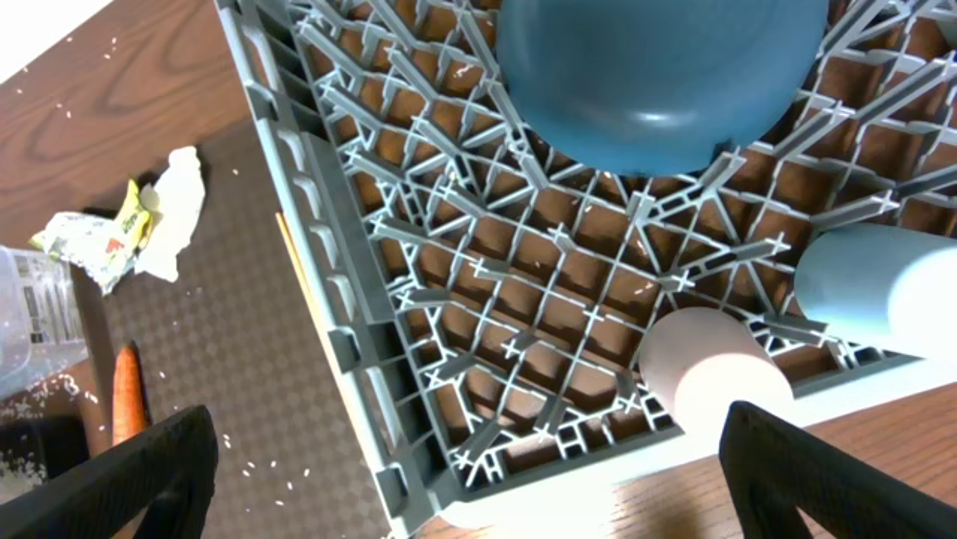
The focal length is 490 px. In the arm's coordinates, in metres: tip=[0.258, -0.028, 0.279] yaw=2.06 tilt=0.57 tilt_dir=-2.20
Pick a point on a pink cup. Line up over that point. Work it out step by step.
Pink cup: pixel (706, 366)
Going straight down, the gripper lands at: (575, 341)
Gap right in the picture ≈ 0.074 m
Gap up in the picture ≈ -0.003 m
Picture right, in the arm's axes = (cos(yaw), sin(yaw)) = (cos(2.06), sin(2.06)) = (-0.470, 0.883)
Picture up, in the arm's axes = (-sin(yaw), cos(yaw)) = (-0.883, -0.470)
Move = gap right * picture right + gap up * picture up = 0.074 * (-0.470, 0.883) + (-0.003) * (-0.883, -0.470) = (-0.032, 0.067) m
Goal = tip + move = (0.258, -0.028) + (-0.032, 0.067) = (0.226, 0.039) m
Length of the move = sqrt((-0.032)^2 + 0.067^2) = 0.074 m
Lined up before moving (within 0.02 m)? 0.074 >= 0.02, so no
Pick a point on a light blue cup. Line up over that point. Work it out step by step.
Light blue cup: pixel (875, 277)
Going straight down, the gripper lands at: (575, 341)
Gap right in the picture ≈ 0.155 m
Gap up in the picture ≈ 0.043 m
Picture right, in the arm's axes = (cos(yaw), sin(yaw)) = (cos(2.06), sin(2.06)) = (-0.470, 0.883)
Picture up, in the arm's axes = (-sin(yaw), cos(yaw)) = (-0.883, -0.470)
Move = gap right * picture right + gap up * picture up = 0.155 * (-0.470, 0.883) + 0.043 * (-0.883, -0.470) = (-0.111, 0.117) m
Goal = tip + move = (0.258, -0.028) + (-0.111, 0.117) = (0.147, 0.089) m
Length of the move = sqrt((-0.111)^2 + 0.117^2) = 0.161 m
Lined up before moving (within 0.02 m)? 0.161 >= 0.02, so no
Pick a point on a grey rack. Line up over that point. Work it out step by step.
Grey rack: pixel (426, 222)
Going straight down, the gripper lands at: (575, 341)
Gap right in the picture ≈ -0.117 m
Gap up in the picture ≈ 0.093 m
Picture right, in the arm's axes = (cos(yaw), sin(yaw)) = (cos(2.06), sin(2.06)) = (-0.470, 0.883)
Picture up, in the arm's axes = (-sin(yaw), cos(yaw)) = (-0.883, -0.470)
Move = gap right * picture right + gap up * picture up = -0.117 * (-0.470, 0.883) + 0.093 * (-0.883, -0.470) = (-0.027, -0.147) m
Goal = tip + move = (0.258, -0.028) + (-0.027, -0.147) = (0.231, -0.175) m
Length of the move = sqrt((-0.027)^2 + (-0.147)^2) = 0.149 m
Lined up before moving (within 0.02 m)? 0.149 >= 0.02, so no
